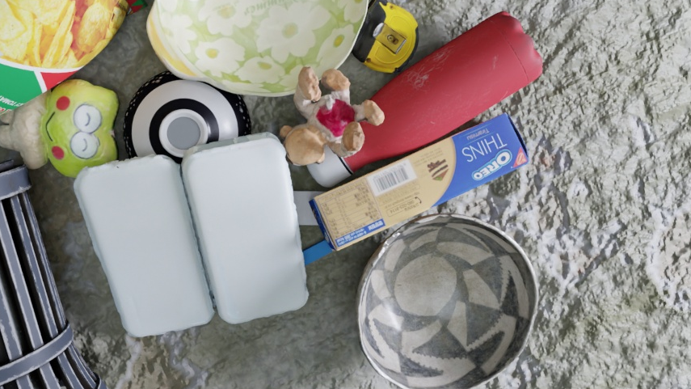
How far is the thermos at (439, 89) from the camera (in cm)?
70.6
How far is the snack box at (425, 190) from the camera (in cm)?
71.3
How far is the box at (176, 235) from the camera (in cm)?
68.4
